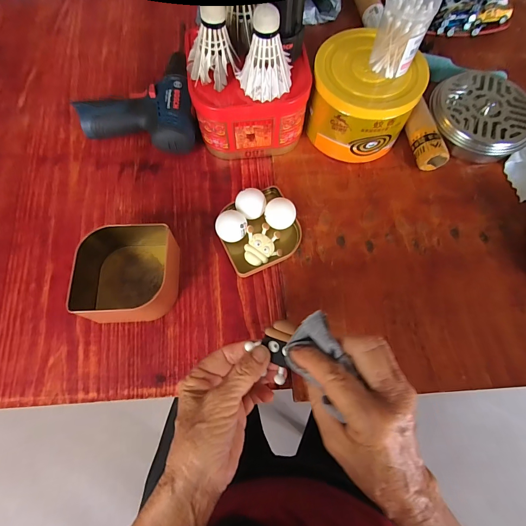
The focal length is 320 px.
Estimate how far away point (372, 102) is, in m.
0.38
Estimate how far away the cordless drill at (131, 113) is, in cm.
45.4
